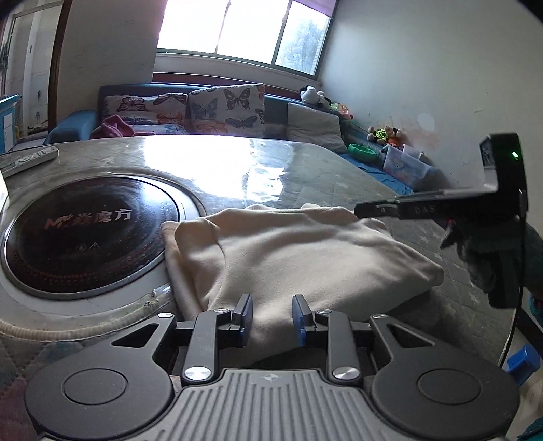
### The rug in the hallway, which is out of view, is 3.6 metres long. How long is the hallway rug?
The hallway rug is 3.6 metres long.

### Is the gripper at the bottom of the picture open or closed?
It looks open.

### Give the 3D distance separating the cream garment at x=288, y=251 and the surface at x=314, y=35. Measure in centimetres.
349.1

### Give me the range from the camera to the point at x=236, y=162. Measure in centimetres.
47.4

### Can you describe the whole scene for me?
A pale piece of fabric is draped on a dark grey table, beside a glossy round black disc. Black gripper fingers reach in from the bottom, and another black gripper comes in from the right. Behind the table there is a blue sofa with patterned cushions under a bright window.

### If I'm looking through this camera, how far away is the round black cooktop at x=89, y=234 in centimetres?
22.7

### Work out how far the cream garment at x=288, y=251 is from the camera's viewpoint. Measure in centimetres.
22.6

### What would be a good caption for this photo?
A cream cloth lies on a dark tabletop between black robotic grippers in a bright living room.

